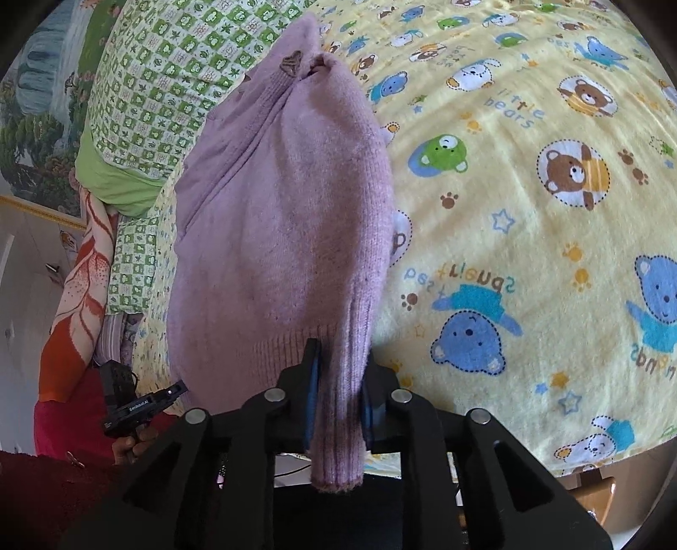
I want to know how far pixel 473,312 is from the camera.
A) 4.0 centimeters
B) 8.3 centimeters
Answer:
B
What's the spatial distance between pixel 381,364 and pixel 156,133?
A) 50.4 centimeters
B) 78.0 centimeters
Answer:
B
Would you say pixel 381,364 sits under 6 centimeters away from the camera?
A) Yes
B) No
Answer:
B
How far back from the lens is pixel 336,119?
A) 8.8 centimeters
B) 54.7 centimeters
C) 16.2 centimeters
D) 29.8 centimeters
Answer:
C
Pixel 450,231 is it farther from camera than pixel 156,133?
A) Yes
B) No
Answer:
B
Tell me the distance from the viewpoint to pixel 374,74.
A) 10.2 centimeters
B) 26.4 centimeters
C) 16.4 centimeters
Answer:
C
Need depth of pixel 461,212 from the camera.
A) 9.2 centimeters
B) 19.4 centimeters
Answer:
A
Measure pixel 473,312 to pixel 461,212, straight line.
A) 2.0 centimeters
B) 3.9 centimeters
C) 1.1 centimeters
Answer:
B
